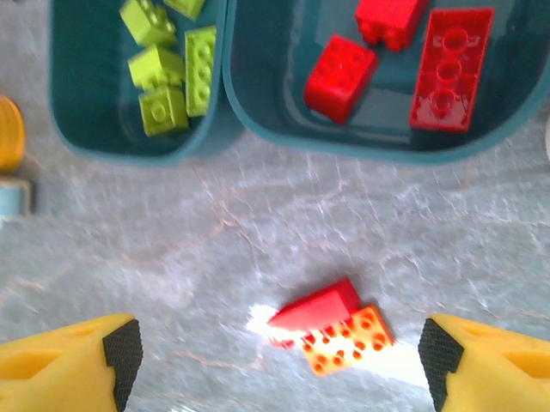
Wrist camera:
**Question:** As pictured, are the gripper fingers to the right or the left of the orange lego at (347, 341)?
**Answer:** Left.

**Question:** With the red lego at (318, 309) held fixed, is a leftward move what the gripper needs to line up with it? (yes/no)
**Answer:** No.

